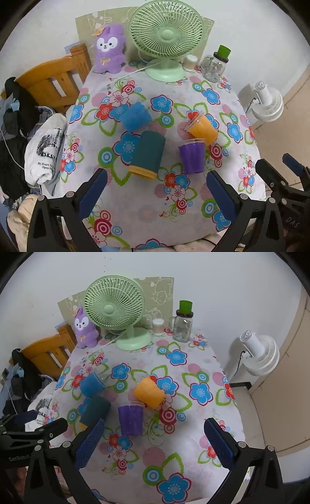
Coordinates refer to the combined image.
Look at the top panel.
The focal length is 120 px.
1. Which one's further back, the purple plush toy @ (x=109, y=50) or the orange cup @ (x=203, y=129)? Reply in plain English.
Of the two, the purple plush toy @ (x=109, y=50) and the orange cup @ (x=203, y=129), the farther is the purple plush toy.
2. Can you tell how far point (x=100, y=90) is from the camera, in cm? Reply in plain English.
The camera is separated from point (x=100, y=90) by 40.2cm.
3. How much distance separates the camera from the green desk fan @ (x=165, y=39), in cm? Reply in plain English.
The green desk fan @ (x=165, y=39) has a depth from the camera of 24.7cm.
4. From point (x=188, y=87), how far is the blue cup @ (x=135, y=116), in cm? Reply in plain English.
The segment joining point (x=188, y=87) and the blue cup @ (x=135, y=116) has a length of 27.4cm.
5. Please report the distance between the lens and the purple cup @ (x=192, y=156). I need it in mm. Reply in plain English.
In this image, the depth of the purple cup @ (x=192, y=156) is roughly 264mm.
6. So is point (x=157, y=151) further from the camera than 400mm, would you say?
No
